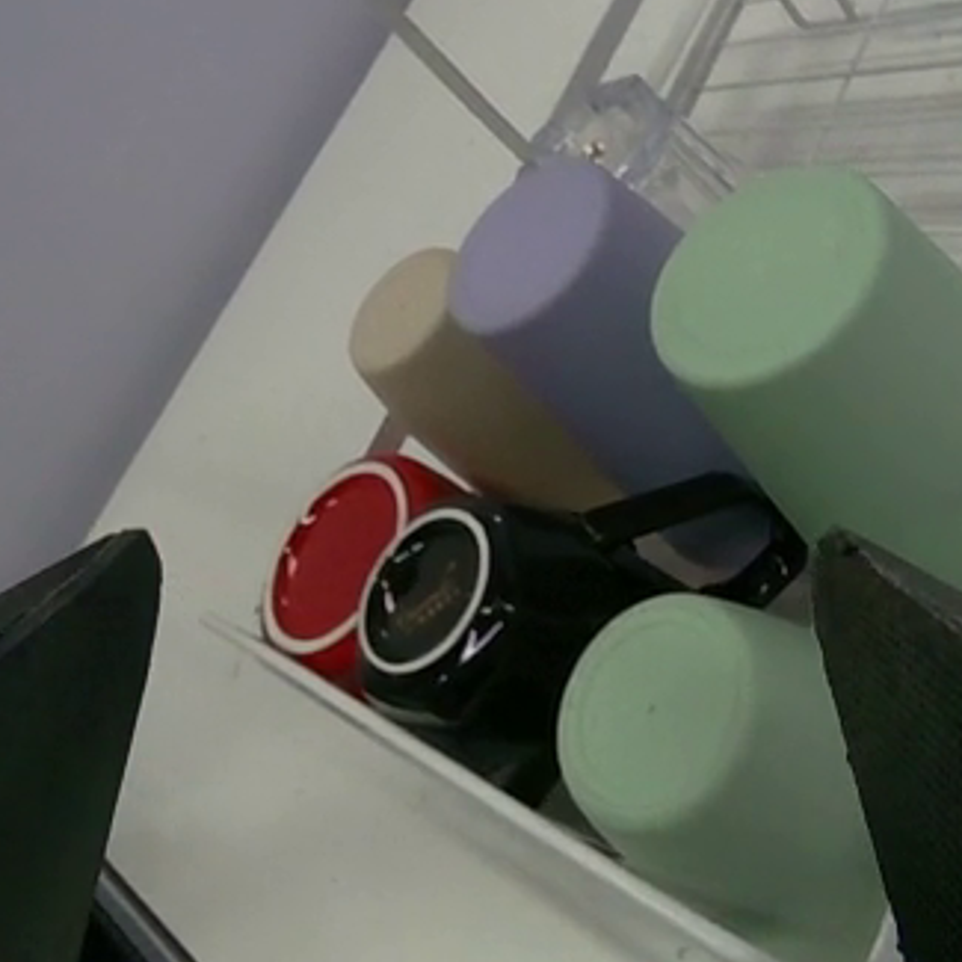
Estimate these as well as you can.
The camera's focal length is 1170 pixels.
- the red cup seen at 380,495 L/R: left
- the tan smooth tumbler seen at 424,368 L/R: left
